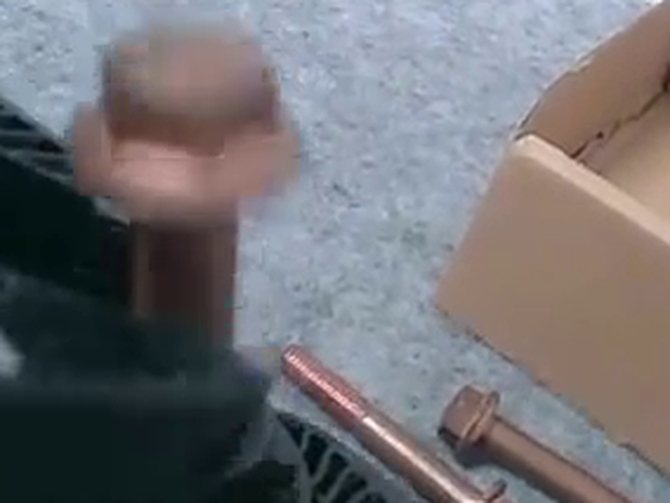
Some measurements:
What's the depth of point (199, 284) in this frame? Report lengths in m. 0.105 m
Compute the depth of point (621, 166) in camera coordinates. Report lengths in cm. 40.1 cm
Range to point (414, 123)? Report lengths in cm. 39.3 cm
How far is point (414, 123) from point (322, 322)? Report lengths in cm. 10.9 cm
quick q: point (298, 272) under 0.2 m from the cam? No
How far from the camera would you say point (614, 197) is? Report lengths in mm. 276 mm
